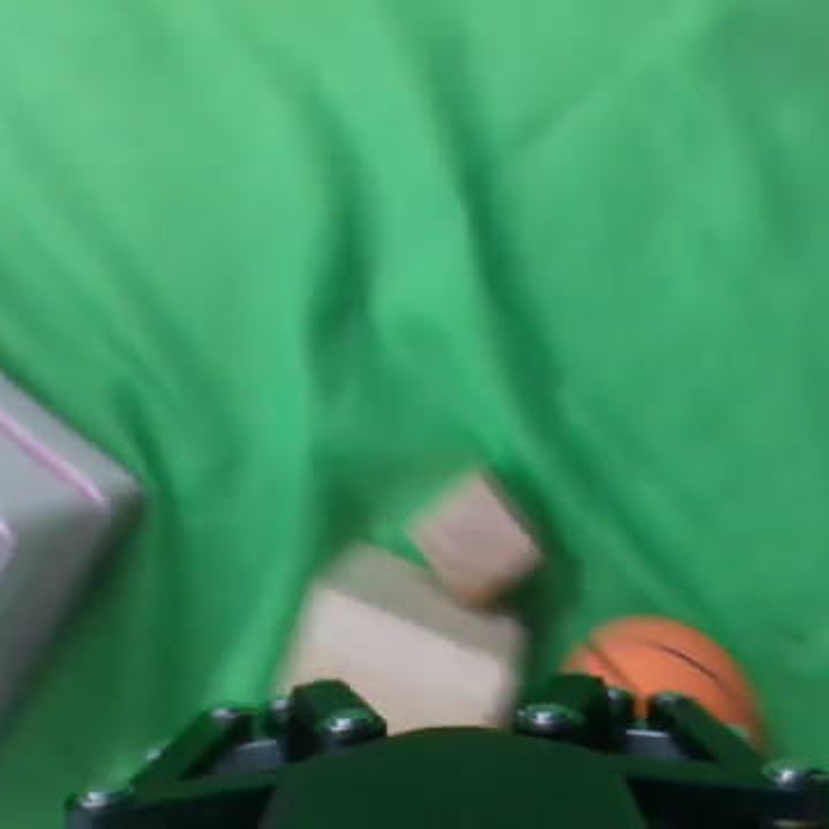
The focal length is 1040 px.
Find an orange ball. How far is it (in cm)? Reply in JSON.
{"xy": [648, 655], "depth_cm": 30.1}
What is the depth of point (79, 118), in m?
0.36
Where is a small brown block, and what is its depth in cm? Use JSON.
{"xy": [477, 549], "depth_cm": 32.7}
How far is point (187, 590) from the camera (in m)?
0.37
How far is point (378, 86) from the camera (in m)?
0.35
